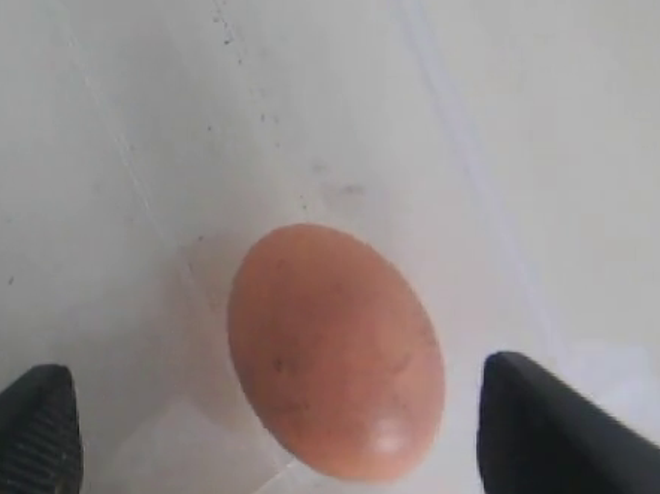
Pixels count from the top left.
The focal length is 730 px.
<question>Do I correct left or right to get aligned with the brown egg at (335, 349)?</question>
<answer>Right</answer>
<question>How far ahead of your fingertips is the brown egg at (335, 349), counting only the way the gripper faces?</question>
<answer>2.8 centimetres</answer>
